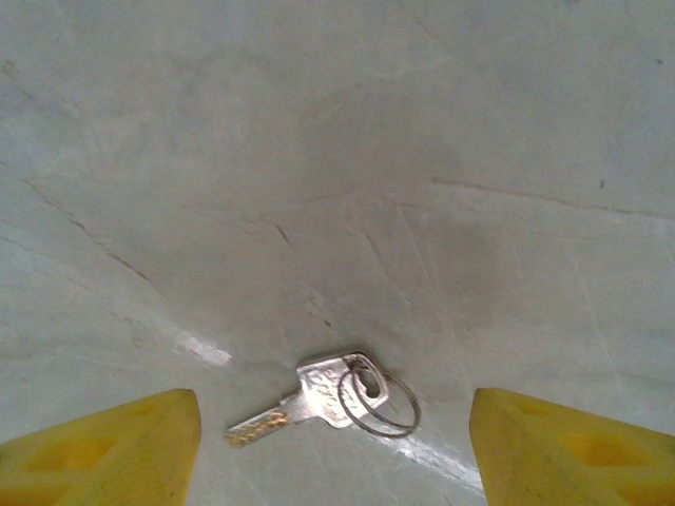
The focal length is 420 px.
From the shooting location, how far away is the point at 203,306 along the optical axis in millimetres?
115

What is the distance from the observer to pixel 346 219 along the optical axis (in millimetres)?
106

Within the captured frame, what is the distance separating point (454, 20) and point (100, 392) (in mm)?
140

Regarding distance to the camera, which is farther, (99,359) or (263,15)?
(99,359)

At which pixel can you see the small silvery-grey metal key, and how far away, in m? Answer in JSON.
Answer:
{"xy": [316, 399], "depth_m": 0.121}

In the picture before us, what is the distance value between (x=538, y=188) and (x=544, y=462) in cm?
6.5

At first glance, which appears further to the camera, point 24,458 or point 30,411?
point 30,411

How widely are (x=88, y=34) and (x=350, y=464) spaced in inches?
5.38

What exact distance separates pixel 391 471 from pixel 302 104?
0.110 m

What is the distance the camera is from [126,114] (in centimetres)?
10.2

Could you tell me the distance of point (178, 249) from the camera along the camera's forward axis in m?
0.111

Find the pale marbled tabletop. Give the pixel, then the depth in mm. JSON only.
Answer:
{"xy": [338, 158], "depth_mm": 102}

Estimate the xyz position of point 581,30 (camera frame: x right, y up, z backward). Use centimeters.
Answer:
(5.6, 5.0, -9.2)

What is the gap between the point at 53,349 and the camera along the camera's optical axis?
121 mm

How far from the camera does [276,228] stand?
4.24 inches

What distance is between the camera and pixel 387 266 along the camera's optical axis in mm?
109

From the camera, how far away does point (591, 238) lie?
0.343ft

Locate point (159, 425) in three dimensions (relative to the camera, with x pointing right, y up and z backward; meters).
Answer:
(-0.031, -0.031, -0.074)
